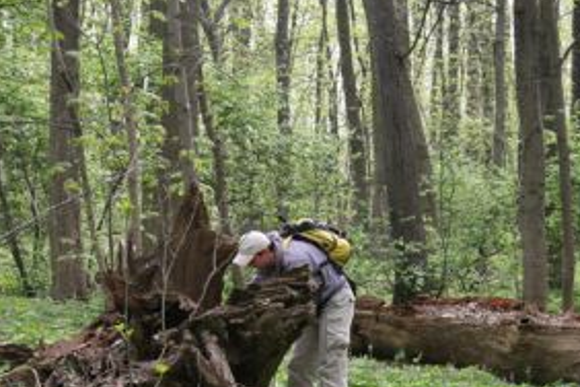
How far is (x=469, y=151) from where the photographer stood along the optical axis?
37639 millimetres

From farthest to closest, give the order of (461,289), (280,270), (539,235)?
(461,289) → (539,235) → (280,270)

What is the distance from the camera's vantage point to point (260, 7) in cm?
4081

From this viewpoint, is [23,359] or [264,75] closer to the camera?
[23,359]

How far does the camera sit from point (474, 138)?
35131 millimetres

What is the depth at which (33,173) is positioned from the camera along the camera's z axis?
1789cm

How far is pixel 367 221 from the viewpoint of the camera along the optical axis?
16.8m

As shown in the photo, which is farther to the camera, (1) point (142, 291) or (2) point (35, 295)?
(2) point (35, 295)

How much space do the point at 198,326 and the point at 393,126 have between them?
7.54 metres

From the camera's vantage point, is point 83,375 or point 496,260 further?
point 496,260

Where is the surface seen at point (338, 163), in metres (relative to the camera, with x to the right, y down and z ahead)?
(0.96, -0.59, 20.77)

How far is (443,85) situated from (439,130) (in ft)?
12.1

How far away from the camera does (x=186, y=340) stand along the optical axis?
813cm

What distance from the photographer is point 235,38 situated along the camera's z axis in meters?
31.0

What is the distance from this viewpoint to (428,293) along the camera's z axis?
50.1 feet

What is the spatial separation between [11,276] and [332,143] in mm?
6403

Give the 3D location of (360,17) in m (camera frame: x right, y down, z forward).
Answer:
(3.17, -7.80, 46.69)

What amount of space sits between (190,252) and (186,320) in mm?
687

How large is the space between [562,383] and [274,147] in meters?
8.88

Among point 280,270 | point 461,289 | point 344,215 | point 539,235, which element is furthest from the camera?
point 344,215

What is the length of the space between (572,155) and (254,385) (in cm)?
1089

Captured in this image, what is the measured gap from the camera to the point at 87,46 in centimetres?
1536

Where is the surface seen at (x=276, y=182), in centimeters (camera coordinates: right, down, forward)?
(-23, -20, 1874)
